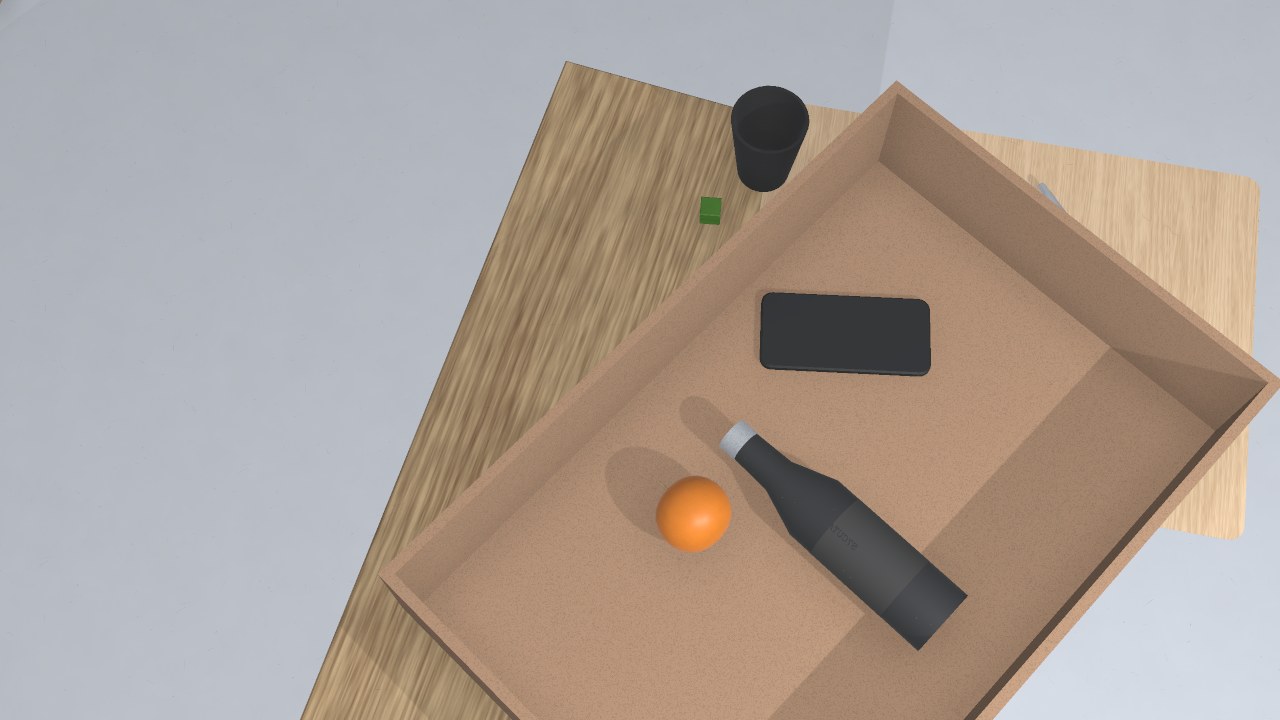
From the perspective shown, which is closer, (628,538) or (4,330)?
(628,538)

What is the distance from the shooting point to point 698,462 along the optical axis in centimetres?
125.6

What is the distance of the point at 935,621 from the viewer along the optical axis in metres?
1.146

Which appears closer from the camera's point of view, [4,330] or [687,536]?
[687,536]

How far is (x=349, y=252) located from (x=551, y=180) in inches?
34.59

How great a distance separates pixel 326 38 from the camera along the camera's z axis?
7.570 ft

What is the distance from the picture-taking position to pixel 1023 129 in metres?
2.236

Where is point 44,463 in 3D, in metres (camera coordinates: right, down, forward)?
(-0.833, 0.145, 2.052)

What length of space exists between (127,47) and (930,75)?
125.7 cm

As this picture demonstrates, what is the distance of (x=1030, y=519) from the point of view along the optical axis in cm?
123.5

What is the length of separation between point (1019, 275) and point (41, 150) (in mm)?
1574

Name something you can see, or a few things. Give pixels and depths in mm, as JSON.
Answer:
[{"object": "cube", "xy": [710, 210], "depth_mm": 1328}, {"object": "bottle", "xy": [850, 540], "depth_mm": 1169}]

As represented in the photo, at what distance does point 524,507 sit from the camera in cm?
124.3

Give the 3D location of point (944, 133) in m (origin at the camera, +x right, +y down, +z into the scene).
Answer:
(0.259, -0.192, 1.245)

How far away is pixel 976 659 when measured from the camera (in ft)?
3.911

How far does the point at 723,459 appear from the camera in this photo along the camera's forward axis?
4.123ft

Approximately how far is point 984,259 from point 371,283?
1.086 m

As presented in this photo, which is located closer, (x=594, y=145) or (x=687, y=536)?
(x=687, y=536)
